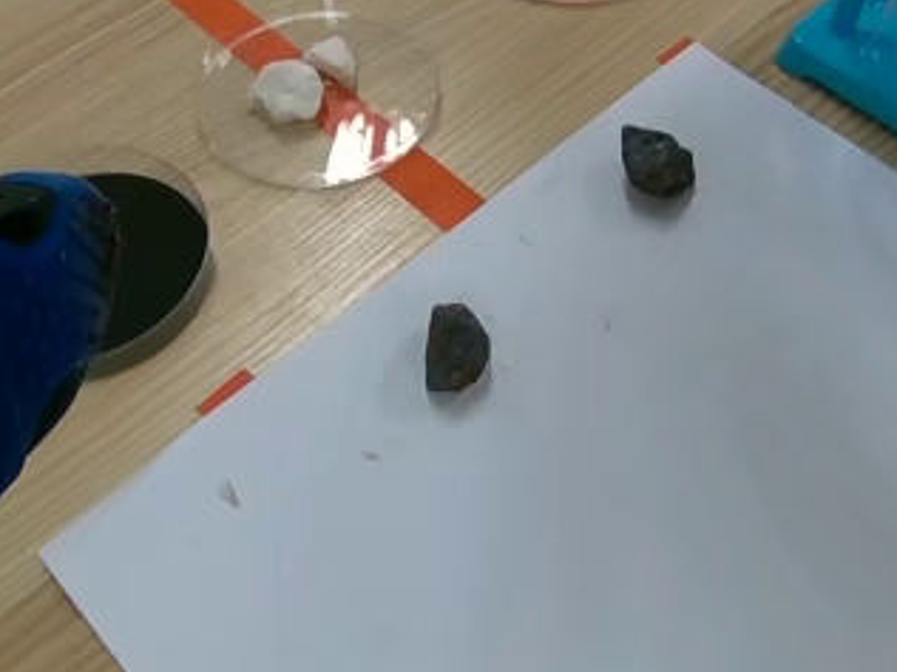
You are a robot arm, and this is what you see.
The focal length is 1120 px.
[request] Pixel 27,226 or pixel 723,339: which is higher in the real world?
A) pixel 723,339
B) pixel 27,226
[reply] B)
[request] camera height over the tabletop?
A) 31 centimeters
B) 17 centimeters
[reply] A)
